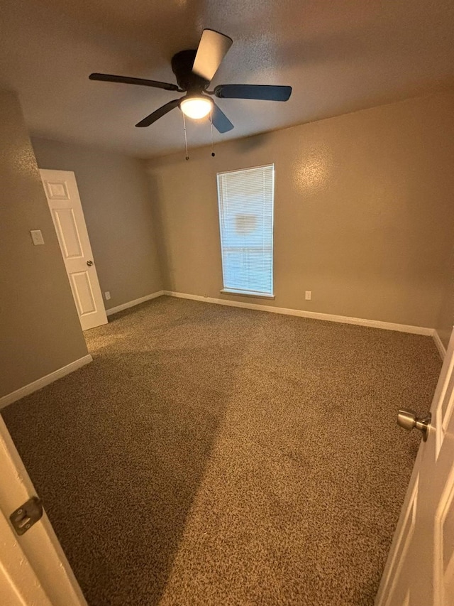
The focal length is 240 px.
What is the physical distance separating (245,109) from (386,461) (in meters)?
3.01

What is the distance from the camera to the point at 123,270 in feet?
13.3

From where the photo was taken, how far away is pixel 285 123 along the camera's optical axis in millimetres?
2754

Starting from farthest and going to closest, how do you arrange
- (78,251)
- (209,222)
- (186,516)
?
(209,222) → (78,251) → (186,516)

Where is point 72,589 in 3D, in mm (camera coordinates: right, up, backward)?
(-346, -638, -546)

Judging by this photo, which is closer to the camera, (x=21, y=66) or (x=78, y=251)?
(x=21, y=66)

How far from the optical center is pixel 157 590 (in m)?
0.97

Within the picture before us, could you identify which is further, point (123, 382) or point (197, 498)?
point (123, 382)

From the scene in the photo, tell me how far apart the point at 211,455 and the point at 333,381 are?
120cm

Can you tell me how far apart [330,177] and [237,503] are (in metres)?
3.13

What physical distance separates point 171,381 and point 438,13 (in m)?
2.95

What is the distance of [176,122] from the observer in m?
2.57

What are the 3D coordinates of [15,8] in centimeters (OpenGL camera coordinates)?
(-103, 143, -119)

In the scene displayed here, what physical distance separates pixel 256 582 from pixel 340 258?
2.92 metres

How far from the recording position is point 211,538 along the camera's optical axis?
112 cm

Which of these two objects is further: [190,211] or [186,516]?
[190,211]

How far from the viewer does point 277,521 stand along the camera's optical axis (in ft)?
3.84

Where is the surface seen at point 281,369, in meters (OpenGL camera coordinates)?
(0.51, -0.63, -2.32)

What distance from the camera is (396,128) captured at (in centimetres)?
240

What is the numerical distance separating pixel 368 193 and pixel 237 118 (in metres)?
1.62

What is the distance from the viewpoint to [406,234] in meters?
2.60

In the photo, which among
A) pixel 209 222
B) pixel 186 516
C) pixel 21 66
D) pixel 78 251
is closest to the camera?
pixel 186 516

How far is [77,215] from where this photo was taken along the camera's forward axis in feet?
10.5
